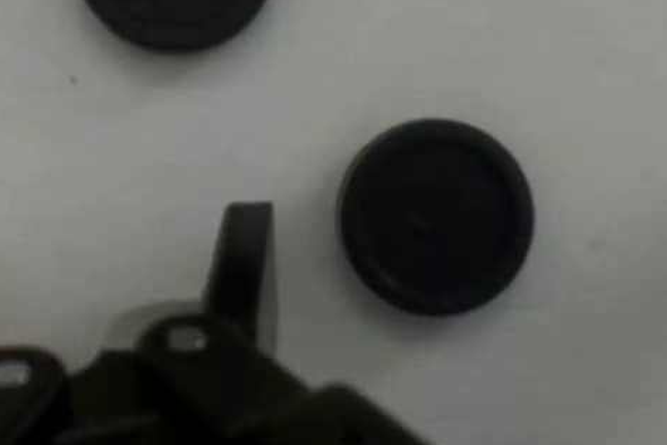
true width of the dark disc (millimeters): 31
